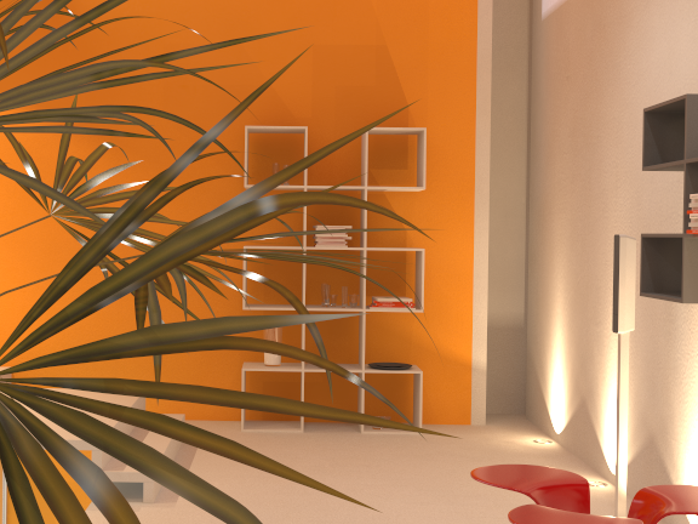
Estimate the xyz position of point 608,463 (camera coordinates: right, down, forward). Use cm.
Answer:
(138, 108, 590)

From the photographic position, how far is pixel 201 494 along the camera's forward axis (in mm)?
1103

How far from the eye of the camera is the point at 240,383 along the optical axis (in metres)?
7.41

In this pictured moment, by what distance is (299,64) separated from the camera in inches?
290

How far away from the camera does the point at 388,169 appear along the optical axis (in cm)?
743

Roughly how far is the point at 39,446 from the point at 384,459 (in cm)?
521

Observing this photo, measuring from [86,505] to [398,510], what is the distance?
10.1 feet

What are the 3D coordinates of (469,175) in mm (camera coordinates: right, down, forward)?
(822, -596, 7470)

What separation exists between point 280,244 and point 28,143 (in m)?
1.88

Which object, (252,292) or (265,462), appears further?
(252,292)

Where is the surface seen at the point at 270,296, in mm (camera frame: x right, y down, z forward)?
(-541, 238, 7406)

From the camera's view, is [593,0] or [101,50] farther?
[101,50]

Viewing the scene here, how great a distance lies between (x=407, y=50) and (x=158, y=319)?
5.27 meters

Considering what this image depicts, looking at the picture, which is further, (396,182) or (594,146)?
(396,182)

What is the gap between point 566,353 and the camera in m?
6.77

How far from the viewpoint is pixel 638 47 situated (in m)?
5.50

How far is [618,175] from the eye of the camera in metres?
5.79

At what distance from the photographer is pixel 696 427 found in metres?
4.71

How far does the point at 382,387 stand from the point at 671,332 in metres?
2.81

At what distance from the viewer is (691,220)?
407 cm

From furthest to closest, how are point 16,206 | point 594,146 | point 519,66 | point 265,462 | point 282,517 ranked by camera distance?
point 519,66 > point 16,206 > point 594,146 > point 282,517 > point 265,462

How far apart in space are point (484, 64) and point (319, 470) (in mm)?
3113

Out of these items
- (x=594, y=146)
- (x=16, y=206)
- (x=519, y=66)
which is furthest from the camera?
(x=519, y=66)
